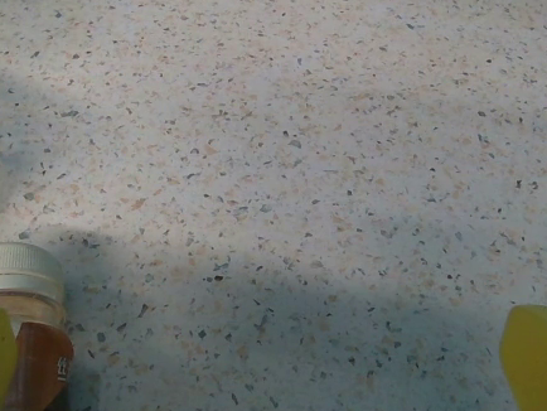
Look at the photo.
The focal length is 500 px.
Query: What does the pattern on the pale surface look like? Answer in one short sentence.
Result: It is scattered with small grey, tan and dark speckles.
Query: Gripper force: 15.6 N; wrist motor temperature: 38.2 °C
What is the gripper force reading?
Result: It reads 15.6 N.
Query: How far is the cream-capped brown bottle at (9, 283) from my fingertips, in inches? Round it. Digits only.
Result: 3
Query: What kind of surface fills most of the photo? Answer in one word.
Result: Countertop
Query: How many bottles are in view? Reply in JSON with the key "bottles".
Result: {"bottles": 1}
